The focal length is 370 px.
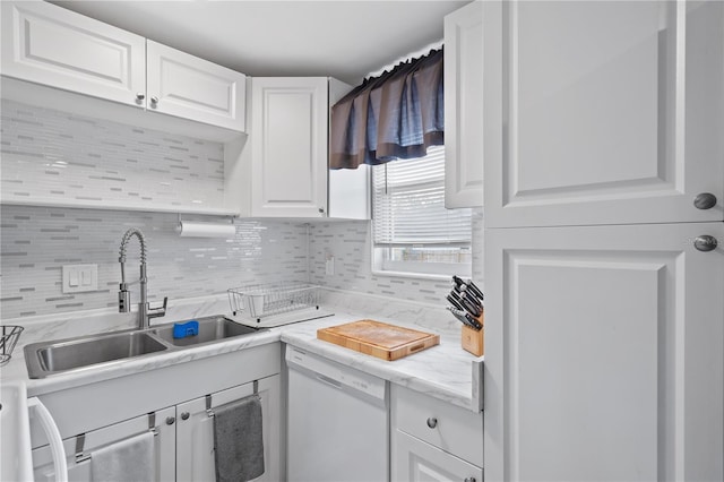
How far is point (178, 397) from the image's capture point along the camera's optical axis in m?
1.55

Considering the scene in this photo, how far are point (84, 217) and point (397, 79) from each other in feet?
5.47

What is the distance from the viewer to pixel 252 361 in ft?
5.86

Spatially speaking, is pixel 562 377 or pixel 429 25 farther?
pixel 429 25

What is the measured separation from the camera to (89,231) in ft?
5.98

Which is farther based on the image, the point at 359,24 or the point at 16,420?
the point at 359,24

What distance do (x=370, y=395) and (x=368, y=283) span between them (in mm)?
940

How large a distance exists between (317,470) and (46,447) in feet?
3.31

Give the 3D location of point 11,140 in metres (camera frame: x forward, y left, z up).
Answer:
(1.62, 1.53, 0.44)

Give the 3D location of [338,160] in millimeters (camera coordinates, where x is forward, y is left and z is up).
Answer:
(2027, 127, 442)

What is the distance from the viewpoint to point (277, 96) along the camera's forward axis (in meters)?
2.08

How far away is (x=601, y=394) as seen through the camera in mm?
898

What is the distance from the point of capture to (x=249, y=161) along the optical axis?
6.87ft

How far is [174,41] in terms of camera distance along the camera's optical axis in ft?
6.05

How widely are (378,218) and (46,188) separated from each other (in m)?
1.66

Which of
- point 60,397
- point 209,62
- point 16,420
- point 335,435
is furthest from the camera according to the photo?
point 209,62

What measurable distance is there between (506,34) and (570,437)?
111 centimetres

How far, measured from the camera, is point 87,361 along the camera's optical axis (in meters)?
1.71

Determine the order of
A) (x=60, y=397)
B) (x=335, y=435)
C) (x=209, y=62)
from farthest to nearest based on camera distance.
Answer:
1. (x=209, y=62)
2. (x=335, y=435)
3. (x=60, y=397)

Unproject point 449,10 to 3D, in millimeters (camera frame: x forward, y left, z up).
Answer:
(1595, -377, 989)

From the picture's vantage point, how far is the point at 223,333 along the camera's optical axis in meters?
2.14

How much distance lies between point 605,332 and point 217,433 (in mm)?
1567
